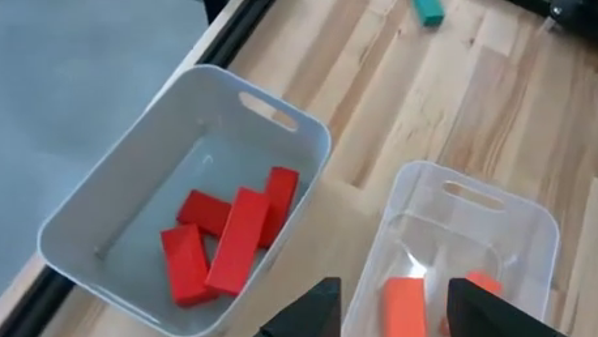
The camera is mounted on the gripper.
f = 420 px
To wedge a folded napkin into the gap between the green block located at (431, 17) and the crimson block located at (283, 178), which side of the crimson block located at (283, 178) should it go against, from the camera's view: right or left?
right
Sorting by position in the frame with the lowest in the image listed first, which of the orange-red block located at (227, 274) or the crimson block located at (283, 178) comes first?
the orange-red block
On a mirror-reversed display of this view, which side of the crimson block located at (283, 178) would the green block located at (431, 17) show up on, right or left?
left
